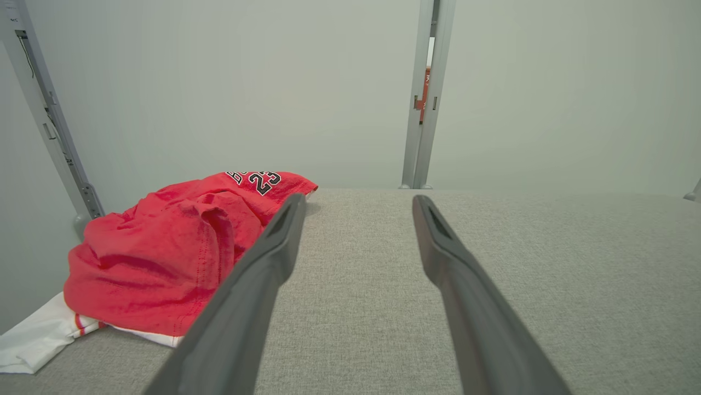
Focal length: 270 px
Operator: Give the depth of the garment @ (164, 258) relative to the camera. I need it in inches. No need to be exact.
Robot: 9 in
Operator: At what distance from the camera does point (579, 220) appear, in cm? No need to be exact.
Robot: 40 cm
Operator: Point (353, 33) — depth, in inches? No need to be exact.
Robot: 25 in
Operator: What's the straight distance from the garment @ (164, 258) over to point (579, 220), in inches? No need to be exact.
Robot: 21 in
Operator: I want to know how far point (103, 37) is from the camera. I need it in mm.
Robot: 623 mm
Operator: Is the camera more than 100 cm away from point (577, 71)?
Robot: no
